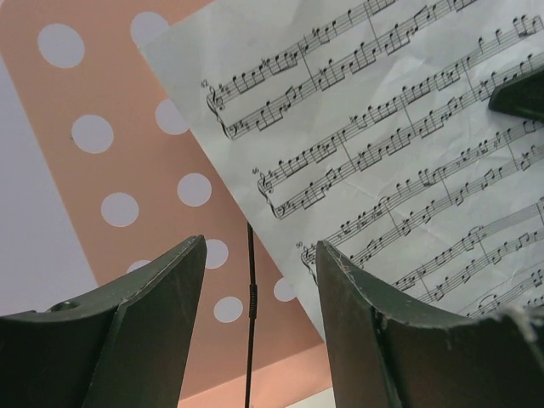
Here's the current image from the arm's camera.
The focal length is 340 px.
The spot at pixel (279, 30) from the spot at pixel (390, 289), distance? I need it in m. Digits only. 0.130
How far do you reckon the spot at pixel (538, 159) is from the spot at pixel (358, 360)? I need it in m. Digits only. 0.194
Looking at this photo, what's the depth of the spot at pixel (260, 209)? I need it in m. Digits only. 0.181
